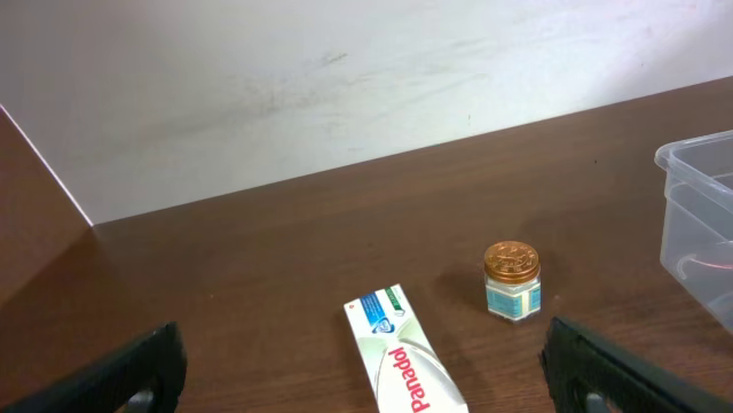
Considering only the vertical axis of the image, is the white Panadol box at pixel (x=414, y=386) down or up from the jar lid at pixel (x=510, y=257)? down
State whether the white Panadol box at pixel (x=414, y=386) appears to the left or right of the gripper in the photo. right
Based on the image, should the gripper go right or left to line up with the jar lid at pixel (x=510, y=257)? right
